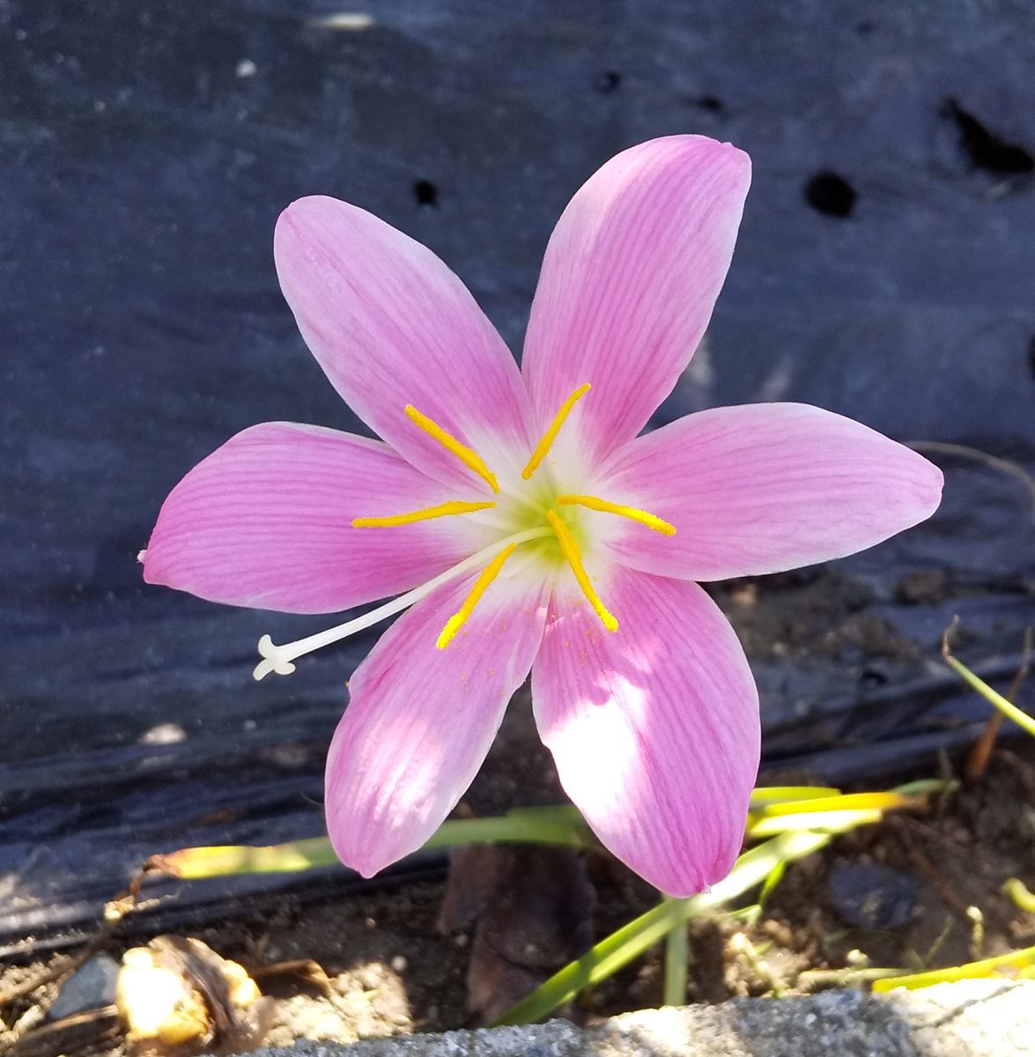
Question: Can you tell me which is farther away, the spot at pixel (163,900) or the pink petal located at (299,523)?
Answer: That's the spot at pixel (163,900).

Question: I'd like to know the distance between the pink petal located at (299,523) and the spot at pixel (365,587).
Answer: Around 0.9 cm, point to point.

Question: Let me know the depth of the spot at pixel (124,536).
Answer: Maybe 19.5 cm.

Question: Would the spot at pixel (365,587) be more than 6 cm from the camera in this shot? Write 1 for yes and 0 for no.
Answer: 1

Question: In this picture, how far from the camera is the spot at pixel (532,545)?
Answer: Close to 14.6 cm.

